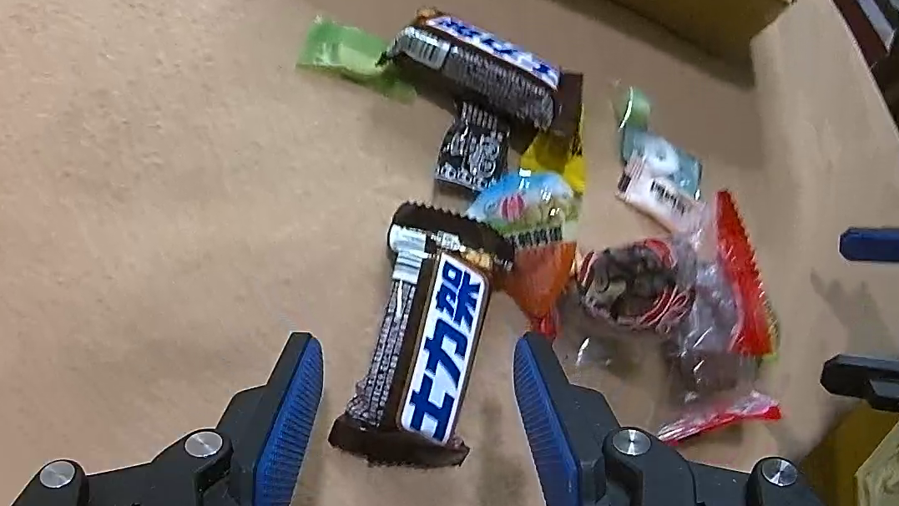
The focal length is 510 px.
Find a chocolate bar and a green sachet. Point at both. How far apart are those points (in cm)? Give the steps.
Chocolate bar: at (483, 70), depth ≈ 17.5 cm
Green sachet: at (349, 51), depth ≈ 18.7 cm
Difference in the image plane ≈ 5.1 cm
Depth difference = 18.7 − 17.5 = 1.2 cm
Distance = √(difference in the image plane² + depth difference²) = √(5.1² + 1.2²) = 5.2 cm
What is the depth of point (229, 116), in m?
0.17
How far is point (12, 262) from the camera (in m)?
0.13
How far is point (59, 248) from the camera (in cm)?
13.7
